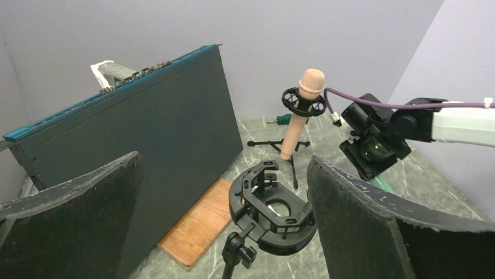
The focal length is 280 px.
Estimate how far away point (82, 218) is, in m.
0.089
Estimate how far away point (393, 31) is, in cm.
89.2
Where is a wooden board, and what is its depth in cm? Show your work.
Location: (197, 229)
Opposite edges: (189, 210), (218, 235)
Size in the image = √((218 - 189)² + (235 - 210)²) = 38 px
Physical size ≈ 8.2 cm
Distance = focal length × physical size / size in the image = 280 × 8.2 / 38 = 60.4 cm
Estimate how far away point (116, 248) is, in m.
0.116
